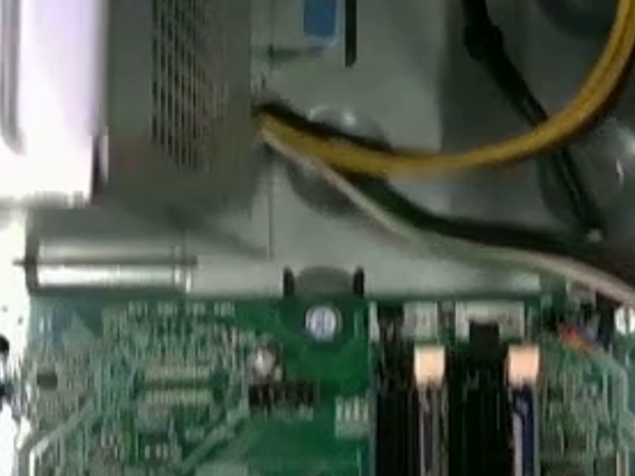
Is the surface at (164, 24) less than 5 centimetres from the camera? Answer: no
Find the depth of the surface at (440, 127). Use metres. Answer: Maybe 0.230 metres.
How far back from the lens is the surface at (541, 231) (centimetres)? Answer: Depth: 21.7 centimetres.
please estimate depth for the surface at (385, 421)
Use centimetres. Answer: 21.2 centimetres.
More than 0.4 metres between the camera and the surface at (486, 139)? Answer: no
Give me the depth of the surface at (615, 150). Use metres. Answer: Roughly 0.227 metres from the viewpoint.
